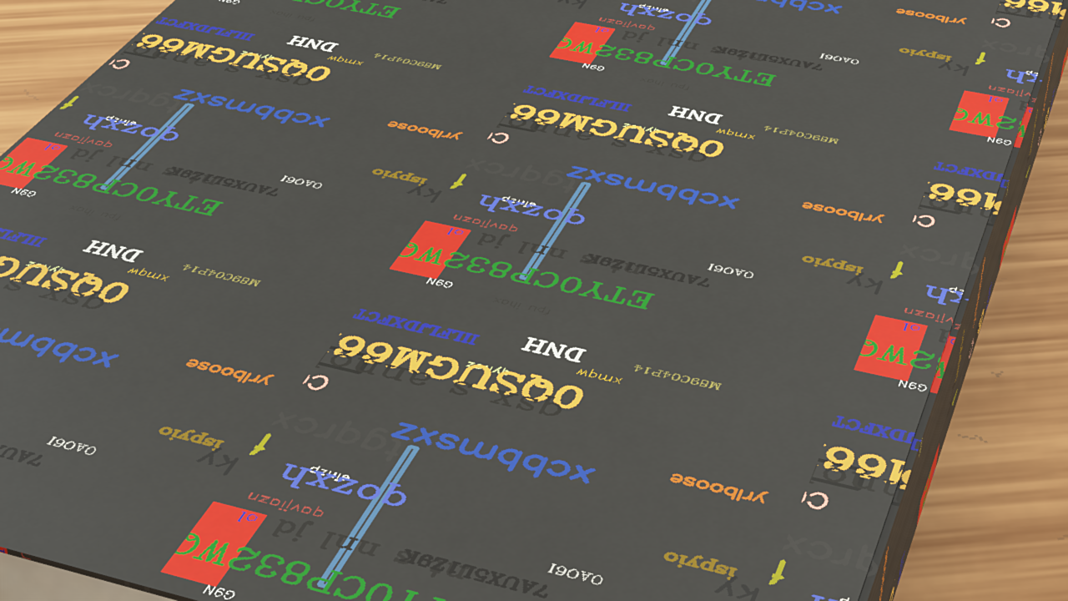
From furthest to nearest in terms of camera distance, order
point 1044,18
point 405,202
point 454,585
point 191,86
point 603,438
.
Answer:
point 1044,18
point 191,86
point 405,202
point 603,438
point 454,585

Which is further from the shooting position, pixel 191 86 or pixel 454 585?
pixel 191 86

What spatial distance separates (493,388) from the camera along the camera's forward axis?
0.291 meters

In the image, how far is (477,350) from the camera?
0.978ft

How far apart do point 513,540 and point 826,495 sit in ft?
0.139

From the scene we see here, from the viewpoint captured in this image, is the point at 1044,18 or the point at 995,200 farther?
the point at 1044,18

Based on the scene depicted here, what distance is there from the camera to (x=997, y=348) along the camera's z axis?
0.343 meters

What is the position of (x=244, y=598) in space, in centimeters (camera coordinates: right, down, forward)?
(-3.6, 3.7, 25.5)

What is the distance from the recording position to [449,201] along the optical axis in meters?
0.331

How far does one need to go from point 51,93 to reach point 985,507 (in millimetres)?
206

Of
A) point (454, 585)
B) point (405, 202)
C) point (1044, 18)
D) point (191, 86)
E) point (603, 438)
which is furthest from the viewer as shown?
point (1044, 18)

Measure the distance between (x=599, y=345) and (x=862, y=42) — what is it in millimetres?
106

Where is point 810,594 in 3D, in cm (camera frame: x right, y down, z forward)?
(3.5, 3.7, 25.7)

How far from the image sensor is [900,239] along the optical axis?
0.323 m

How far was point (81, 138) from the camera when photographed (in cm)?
34.6

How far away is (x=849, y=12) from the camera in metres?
0.386

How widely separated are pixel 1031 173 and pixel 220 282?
0.534 ft

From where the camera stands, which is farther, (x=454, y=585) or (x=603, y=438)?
(x=603, y=438)

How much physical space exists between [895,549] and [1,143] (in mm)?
200

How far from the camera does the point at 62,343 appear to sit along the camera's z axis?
29.9 cm

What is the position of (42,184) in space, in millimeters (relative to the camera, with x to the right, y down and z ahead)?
(-80, -19, 334)

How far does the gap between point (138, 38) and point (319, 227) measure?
0.240ft

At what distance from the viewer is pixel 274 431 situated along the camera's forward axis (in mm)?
282
